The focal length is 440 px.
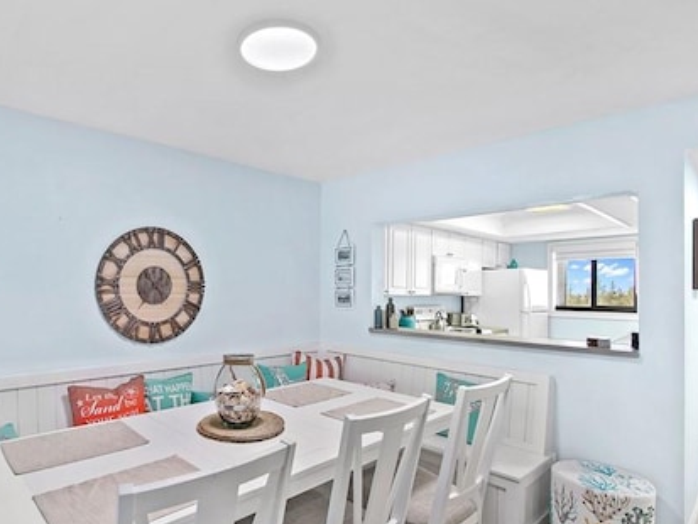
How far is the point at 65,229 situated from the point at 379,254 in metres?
2.36

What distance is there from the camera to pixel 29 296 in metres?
2.33

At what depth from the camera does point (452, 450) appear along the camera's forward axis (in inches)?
65.3

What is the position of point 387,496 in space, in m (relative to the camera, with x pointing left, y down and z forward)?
(-0.12, 0.79, 1.46)

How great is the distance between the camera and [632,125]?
2.63 metres

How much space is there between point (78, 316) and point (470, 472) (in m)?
2.32

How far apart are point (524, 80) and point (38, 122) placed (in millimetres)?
2613

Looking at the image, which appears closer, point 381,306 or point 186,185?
point 186,185

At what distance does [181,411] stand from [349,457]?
1048mm

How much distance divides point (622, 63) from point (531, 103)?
1.53ft

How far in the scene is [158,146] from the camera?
294cm

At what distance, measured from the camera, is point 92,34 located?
1689mm

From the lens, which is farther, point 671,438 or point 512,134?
point 512,134

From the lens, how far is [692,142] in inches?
97.8

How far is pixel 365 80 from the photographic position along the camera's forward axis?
2.18 m

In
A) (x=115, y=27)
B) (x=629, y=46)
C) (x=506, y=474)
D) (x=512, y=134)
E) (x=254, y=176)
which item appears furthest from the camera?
(x=254, y=176)

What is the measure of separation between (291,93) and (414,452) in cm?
178

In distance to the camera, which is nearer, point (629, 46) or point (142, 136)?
point (629, 46)

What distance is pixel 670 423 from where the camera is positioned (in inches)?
95.6

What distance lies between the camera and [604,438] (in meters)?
2.60

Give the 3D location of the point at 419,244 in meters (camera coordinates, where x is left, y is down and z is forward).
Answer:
(-0.64, -0.16, 4.37)

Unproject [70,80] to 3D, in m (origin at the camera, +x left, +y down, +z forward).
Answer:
(1.35, -0.87, 2.03)

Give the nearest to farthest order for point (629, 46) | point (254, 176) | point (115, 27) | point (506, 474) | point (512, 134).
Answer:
point (115, 27) < point (629, 46) < point (506, 474) < point (512, 134) < point (254, 176)
